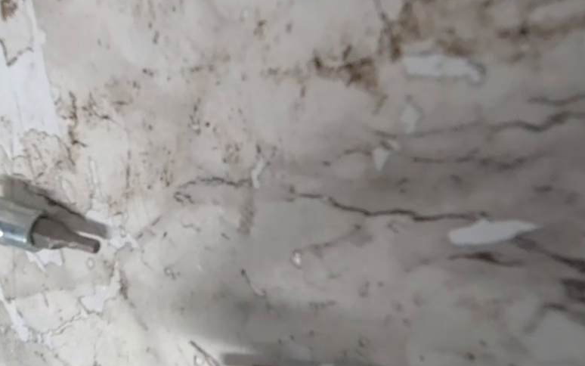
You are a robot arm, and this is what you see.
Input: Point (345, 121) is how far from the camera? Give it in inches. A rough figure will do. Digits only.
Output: 3
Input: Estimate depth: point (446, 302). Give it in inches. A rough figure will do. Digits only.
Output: 4
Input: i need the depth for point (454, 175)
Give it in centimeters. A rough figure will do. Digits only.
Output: 9
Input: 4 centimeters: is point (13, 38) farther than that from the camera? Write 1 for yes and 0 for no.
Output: 1
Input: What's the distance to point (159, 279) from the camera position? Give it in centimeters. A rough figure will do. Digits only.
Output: 11
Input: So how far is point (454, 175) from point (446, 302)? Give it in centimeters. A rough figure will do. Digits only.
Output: 2
